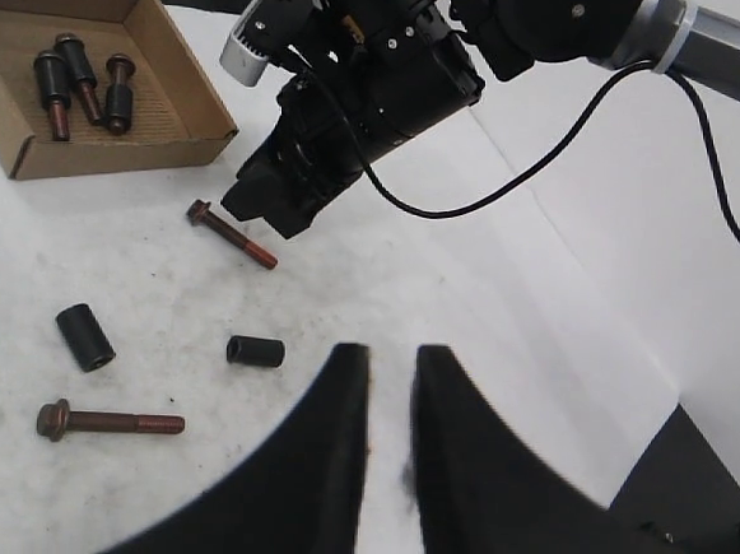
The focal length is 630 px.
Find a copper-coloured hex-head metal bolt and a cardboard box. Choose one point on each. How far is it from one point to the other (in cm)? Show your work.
Copper-coloured hex-head metal bolt: pixel (200, 215), depth ≈ 44.5 cm
Cardboard box: pixel (31, 3), depth ≈ 46.3 cm
Gap across the image ≈ 20.1 cm
Depth gap = 46.3 - 44.5 = 1.8 cm
Straight-line distance = √(gap across the image² + depth gap²) = √(20.1² + 1.8²) = 20.2 cm
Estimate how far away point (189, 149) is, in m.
0.46
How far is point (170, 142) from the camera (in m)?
0.43
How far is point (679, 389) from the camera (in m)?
0.78
